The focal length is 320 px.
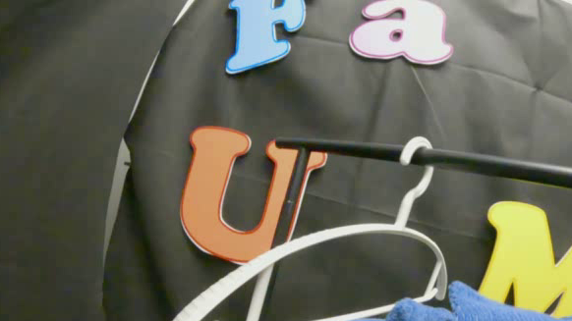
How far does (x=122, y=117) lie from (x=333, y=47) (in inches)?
18.84

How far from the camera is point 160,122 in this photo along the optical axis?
674mm

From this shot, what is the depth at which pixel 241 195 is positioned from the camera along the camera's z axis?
2.015 feet

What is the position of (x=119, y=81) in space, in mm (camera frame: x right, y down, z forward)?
(-368, -205, 602)

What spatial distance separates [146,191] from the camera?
65.6cm

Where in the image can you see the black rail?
(545, 175)

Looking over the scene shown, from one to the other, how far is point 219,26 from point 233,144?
361mm

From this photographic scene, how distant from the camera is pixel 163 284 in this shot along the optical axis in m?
0.618

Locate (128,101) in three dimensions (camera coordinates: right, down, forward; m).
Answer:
(-0.353, -0.158, 0.629)

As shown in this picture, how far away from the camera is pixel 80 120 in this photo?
1.795 feet

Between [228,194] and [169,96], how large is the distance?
0.978 ft

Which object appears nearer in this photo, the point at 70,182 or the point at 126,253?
the point at 70,182

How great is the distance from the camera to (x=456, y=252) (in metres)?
0.467

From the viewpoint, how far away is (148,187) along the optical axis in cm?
65.6

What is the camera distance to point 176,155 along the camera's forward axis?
0.659 metres

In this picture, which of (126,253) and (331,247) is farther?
(126,253)

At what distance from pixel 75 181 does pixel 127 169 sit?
0.154 meters

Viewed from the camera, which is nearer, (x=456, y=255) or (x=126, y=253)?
(x=456, y=255)
